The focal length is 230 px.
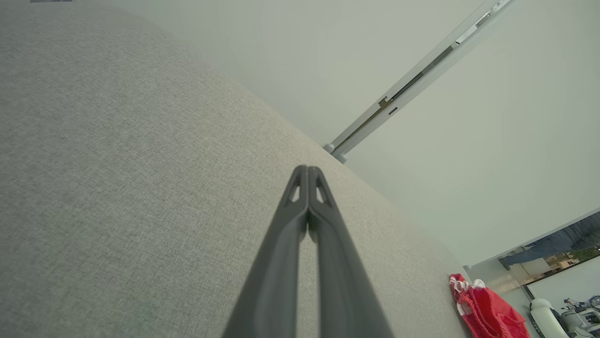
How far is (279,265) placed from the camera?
6.2 cm

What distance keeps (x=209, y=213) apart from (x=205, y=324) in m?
0.088

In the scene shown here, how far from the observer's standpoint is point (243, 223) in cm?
23.1

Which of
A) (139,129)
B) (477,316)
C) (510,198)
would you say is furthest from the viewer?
(510,198)

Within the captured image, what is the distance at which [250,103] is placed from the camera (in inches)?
15.71

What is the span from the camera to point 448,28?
64.6 centimetres

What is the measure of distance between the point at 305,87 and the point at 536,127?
0.833 meters

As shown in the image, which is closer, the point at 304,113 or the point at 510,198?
the point at 304,113

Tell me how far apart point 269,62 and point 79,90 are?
0.600 meters

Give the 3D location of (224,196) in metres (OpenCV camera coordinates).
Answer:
(-0.077, 0.036, 0.236)

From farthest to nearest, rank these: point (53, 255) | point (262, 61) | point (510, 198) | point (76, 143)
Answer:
point (510, 198) → point (262, 61) → point (76, 143) → point (53, 255)

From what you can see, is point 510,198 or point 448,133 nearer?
point 448,133

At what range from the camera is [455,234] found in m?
1.102

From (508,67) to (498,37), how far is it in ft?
0.348

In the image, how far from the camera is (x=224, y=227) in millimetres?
215

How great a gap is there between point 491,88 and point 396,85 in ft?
1.006

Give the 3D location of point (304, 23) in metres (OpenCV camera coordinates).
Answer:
(0.016, -0.407, 0.667)

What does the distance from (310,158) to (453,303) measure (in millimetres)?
398

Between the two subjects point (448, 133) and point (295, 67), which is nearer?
point (295, 67)

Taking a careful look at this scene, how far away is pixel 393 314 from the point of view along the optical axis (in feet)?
0.970

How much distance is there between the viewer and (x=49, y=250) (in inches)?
5.20

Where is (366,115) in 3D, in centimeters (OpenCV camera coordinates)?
(23.9, -16.6, 81.8)

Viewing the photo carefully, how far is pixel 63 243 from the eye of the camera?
0.455 feet
